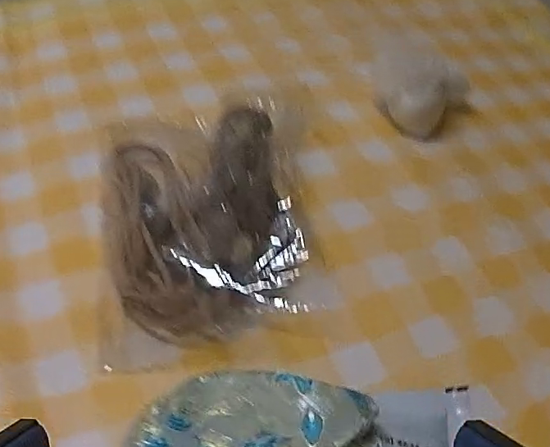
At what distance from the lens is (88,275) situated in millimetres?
265

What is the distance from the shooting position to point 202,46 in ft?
1.318

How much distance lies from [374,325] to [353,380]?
3.0 centimetres

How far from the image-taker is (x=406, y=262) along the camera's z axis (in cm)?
29.0

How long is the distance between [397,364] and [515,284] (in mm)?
87

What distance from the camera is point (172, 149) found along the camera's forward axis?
0.327 meters

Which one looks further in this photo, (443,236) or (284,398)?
(443,236)

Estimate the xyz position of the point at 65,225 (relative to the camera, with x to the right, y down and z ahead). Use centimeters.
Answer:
(-10.1, 0.0, 28.3)

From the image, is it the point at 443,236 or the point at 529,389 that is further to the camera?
the point at 443,236

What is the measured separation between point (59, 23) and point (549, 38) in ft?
1.369

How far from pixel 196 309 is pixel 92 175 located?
10.4 centimetres

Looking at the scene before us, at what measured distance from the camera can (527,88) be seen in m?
0.434

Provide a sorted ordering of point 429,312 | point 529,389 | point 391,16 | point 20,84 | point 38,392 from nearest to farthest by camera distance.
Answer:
point 38,392, point 529,389, point 429,312, point 20,84, point 391,16

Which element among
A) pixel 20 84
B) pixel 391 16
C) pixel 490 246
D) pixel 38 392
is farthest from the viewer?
pixel 391 16

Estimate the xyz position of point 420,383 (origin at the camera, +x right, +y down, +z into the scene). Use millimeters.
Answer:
(61, 66, 244)

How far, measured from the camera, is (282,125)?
351 millimetres

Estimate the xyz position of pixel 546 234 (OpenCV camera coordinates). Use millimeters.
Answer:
(153, 4, 322)

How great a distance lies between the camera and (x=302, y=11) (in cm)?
45.2

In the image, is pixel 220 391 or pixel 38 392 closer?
pixel 220 391

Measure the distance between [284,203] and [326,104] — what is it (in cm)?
10.4

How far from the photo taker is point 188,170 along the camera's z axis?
1.033ft

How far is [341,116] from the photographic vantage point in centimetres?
36.4

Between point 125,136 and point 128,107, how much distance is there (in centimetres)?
2.7
